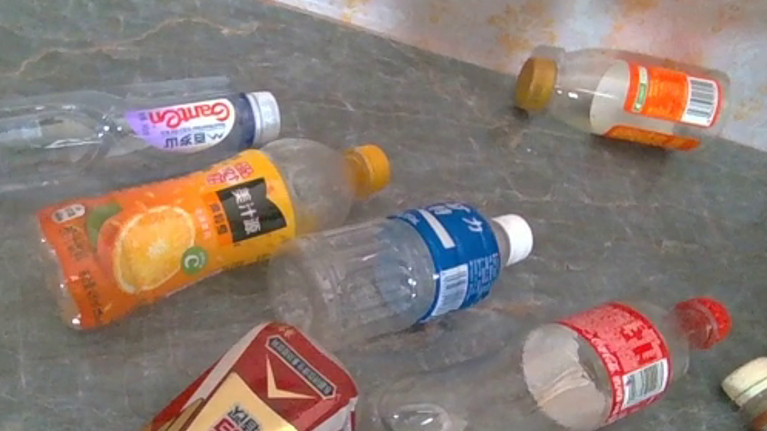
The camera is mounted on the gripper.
A list of the two items meant to run from left to right was accidentally written right to left. Which item heads that mistaken list, the red-capped bottle seen at (581, 379) or the blue-label bottle seen at (419, 271)? the red-capped bottle
Exchanging the orange-label bottle seen at (180, 233) with the blue-label bottle seen at (419, 271), does the blue-label bottle seen at (419, 271) travel toward the image's left or right side? left
If the camera were level and pointing due north, would the orange-label bottle seen at (180, 233) be toward the west or east? west
